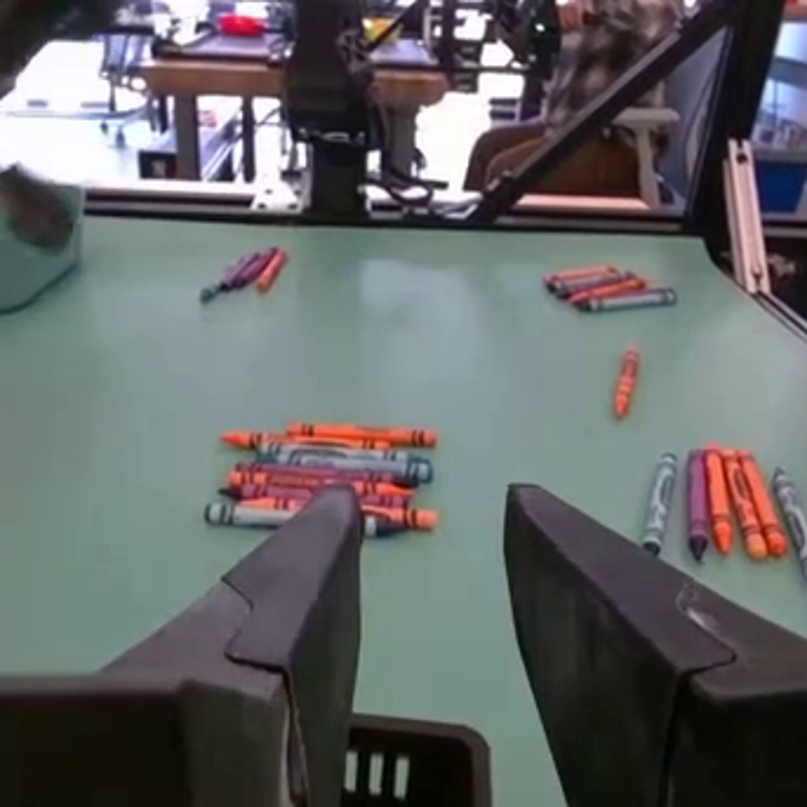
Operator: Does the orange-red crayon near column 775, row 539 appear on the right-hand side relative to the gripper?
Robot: yes
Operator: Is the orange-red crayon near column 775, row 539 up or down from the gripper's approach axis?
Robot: down
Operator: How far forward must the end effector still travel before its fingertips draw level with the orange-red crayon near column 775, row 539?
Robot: 8.6 in
